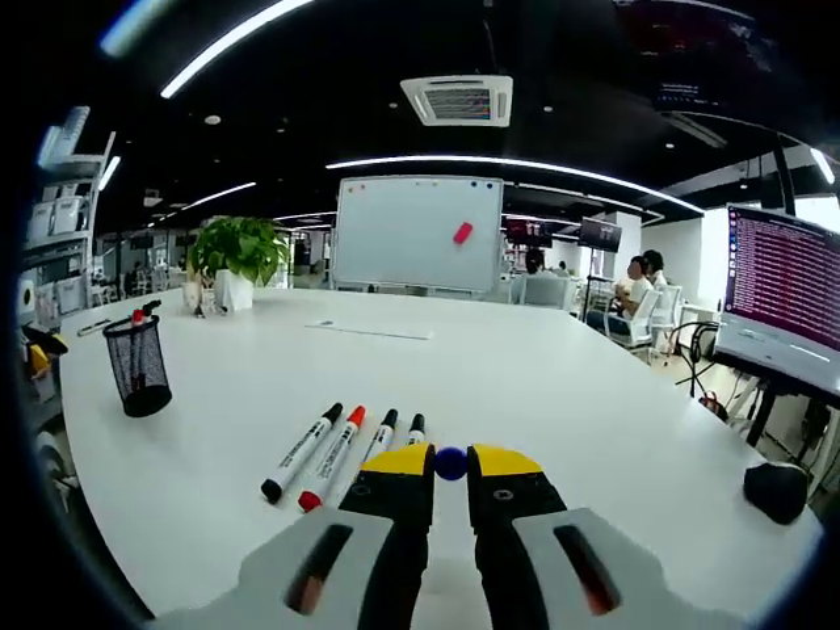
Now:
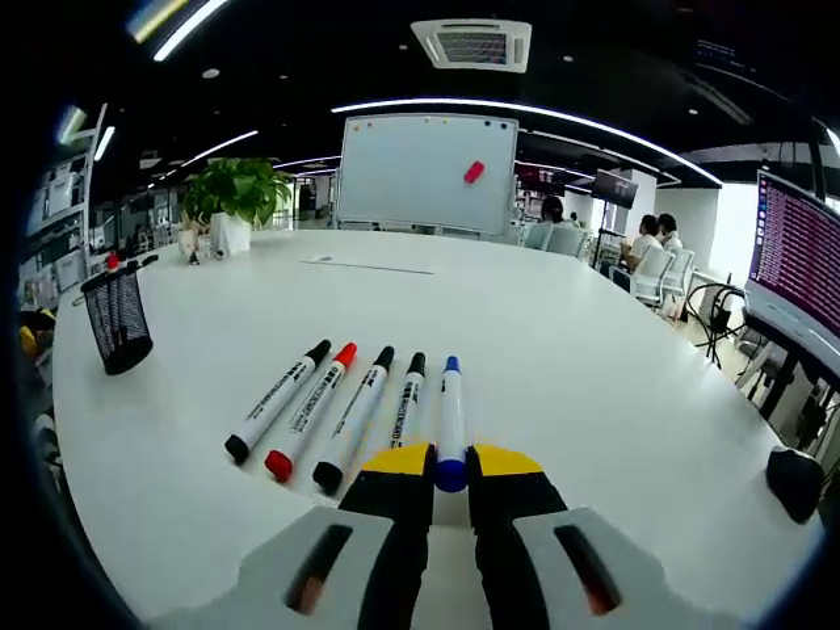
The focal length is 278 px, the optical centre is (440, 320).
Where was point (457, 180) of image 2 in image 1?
[447, 241]
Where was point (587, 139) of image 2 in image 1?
[571, 187]
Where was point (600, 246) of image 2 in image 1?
[590, 292]
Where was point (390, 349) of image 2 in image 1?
[394, 411]
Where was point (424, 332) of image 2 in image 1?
[423, 395]
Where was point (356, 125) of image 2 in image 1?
[350, 186]
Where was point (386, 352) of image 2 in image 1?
[391, 414]
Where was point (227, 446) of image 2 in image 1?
[263, 488]
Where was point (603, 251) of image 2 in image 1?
[593, 297]
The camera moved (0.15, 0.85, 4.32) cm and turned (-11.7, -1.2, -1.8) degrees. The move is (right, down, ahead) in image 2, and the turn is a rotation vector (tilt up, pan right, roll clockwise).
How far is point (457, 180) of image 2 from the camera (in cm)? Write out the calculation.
In image 1: (447, 241)
Lens distortion: too large to triangulate
Estimated depth ≈ 119.4 cm
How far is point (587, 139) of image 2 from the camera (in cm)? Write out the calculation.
In image 1: (571, 187)
Lens distortion: too large to triangulate
Estimated depth ≈ 395.2 cm
